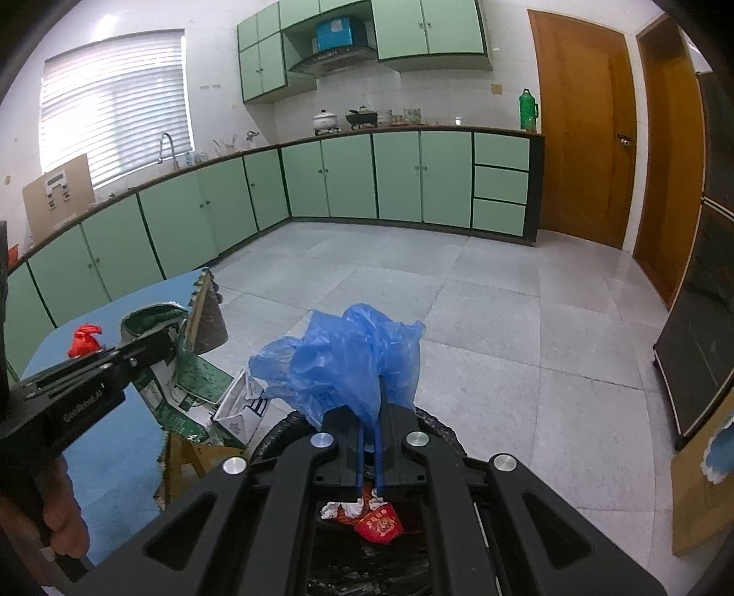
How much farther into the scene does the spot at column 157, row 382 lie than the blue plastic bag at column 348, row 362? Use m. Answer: 0.06 metres
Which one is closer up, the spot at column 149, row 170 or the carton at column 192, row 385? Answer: the carton at column 192, row 385
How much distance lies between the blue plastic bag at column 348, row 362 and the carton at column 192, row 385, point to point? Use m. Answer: 0.16 metres
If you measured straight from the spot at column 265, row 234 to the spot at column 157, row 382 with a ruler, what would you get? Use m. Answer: 2.46 metres
